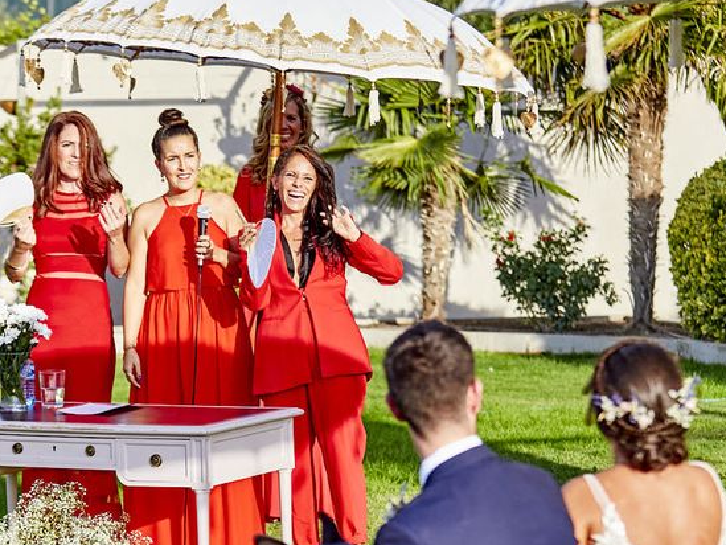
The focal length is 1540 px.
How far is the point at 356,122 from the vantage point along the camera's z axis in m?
14.6

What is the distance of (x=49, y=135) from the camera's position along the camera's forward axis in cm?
675

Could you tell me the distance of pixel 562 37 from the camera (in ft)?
46.1

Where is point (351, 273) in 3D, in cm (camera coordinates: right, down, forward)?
(-12, 1, 1593)

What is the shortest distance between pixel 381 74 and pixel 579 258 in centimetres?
988

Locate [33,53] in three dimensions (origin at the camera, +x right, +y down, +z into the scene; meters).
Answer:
(-1.48, -0.98, 6.89)

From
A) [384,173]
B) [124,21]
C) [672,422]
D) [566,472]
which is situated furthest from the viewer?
[384,173]

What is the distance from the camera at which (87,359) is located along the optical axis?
22.3 feet

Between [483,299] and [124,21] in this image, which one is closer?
[124,21]

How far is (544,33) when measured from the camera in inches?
560

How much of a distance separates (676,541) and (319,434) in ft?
10.8

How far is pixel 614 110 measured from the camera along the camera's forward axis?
14.4 meters

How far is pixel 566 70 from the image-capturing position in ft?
47.4

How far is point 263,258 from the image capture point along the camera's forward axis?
6391mm

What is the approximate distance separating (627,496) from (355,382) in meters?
3.26

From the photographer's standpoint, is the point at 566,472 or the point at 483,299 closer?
the point at 566,472

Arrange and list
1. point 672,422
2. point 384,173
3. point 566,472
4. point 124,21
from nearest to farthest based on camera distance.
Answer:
point 672,422 < point 124,21 < point 566,472 < point 384,173

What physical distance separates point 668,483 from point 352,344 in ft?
10.6

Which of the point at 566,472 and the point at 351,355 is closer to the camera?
the point at 351,355

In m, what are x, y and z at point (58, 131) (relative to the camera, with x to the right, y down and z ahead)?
(-1.33, -0.61, 6.70)

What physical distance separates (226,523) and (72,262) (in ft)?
4.47

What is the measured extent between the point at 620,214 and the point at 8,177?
1030cm

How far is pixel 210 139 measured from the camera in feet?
52.6
